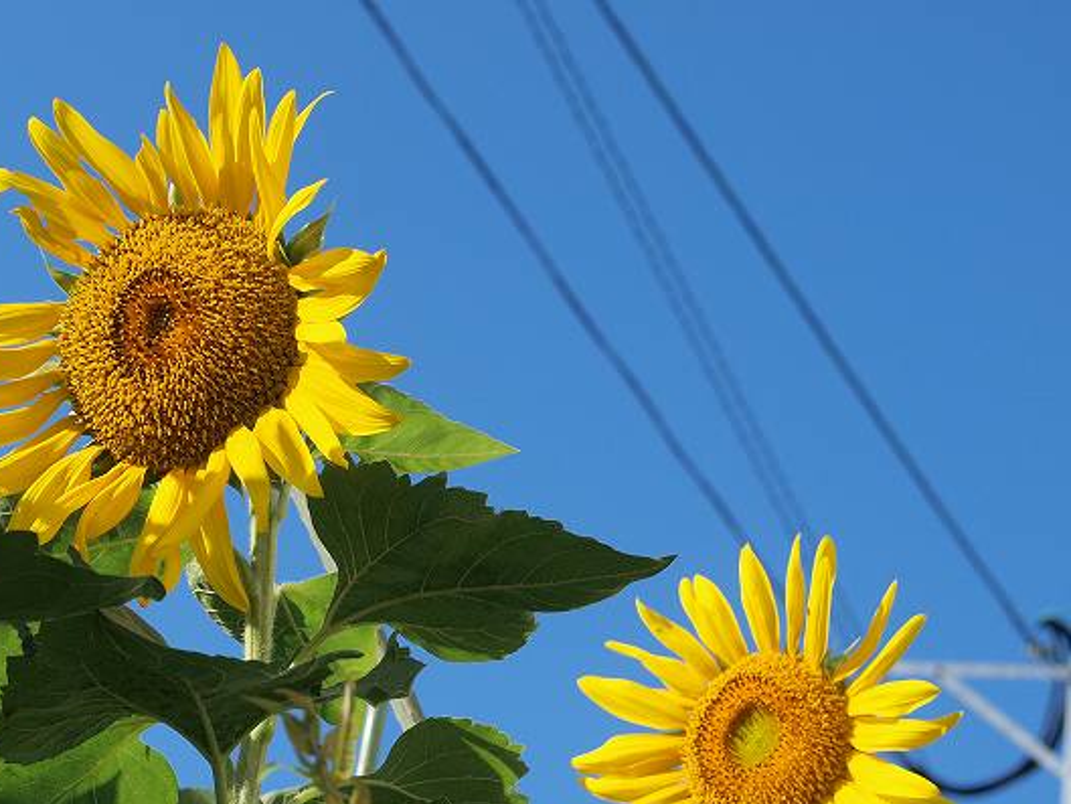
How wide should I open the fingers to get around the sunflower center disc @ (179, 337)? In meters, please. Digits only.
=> 0.090
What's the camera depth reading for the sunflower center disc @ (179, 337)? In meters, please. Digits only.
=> 1.132
